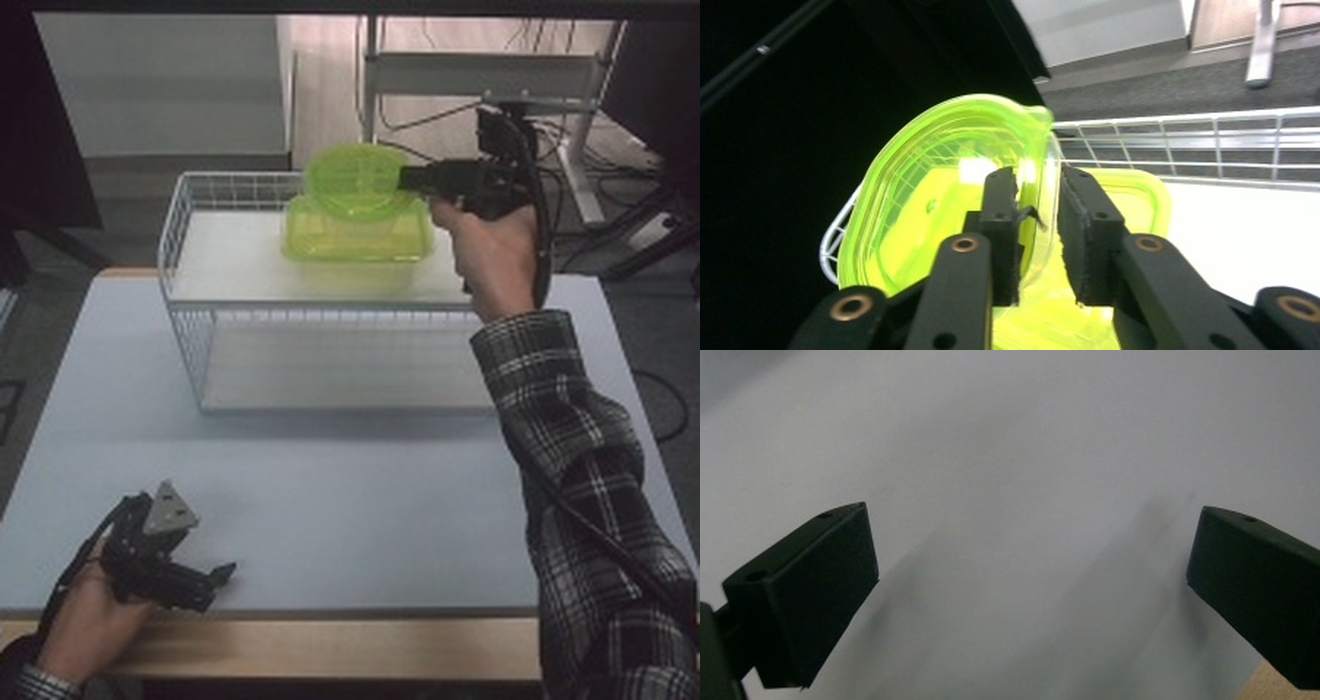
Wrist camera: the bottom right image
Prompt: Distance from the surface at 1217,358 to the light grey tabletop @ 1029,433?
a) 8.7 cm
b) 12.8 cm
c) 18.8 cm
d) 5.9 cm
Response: a) 8.7 cm

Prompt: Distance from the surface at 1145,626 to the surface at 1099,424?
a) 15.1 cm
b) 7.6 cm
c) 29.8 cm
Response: b) 7.6 cm

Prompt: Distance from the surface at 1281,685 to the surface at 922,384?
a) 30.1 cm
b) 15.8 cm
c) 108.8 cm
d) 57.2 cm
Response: b) 15.8 cm

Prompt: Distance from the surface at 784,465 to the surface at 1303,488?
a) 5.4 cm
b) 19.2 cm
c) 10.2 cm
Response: b) 19.2 cm

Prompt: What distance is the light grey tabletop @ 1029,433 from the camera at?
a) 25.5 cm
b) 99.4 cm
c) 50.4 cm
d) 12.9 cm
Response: d) 12.9 cm

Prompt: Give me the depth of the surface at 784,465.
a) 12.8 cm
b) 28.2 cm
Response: a) 12.8 cm

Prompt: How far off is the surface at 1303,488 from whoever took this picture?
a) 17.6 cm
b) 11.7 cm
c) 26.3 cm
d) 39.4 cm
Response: b) 11.7 cm

